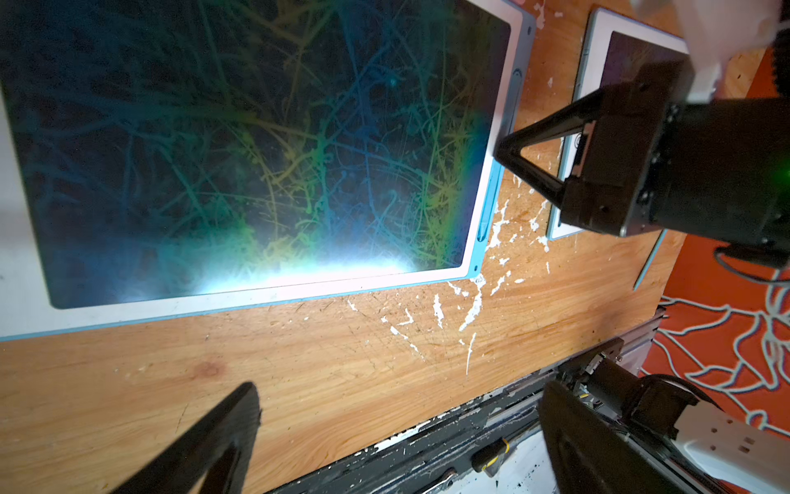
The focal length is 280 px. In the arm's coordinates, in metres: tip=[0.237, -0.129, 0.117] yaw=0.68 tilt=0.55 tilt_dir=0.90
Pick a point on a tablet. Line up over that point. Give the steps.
Tablet: at (623, 43)
Where the gripper would land: (317, 277)
Offset right in the image ~ 0.295 m
Offset up in the image ~ 0.151 m
Image right, in the arm's axes = (cos(yaw), sin(yaw)) = (cos(0.68), sin(0.68)) = (0.778, 0.629)
Image up, in the arm's axes = (-sin(yaw), cos(yaw)) = (-0.629, 0.778)
Move = offset right * image right + offset up * image up = 0.295 * (0.778, 0.629) + 0.151 * (-0.629, 0.778) = (0.135, 0.303) m
Goal = tip + move = (0.237, -0.129) + (0.135, 0.303) = (0.372, 0.174) m
Length of the move = sqrt(0.135**2 + 0.303**2) = 0.332 m
Lined up before the move (within 0.02 m)? 0.332 >= 0.02, so no
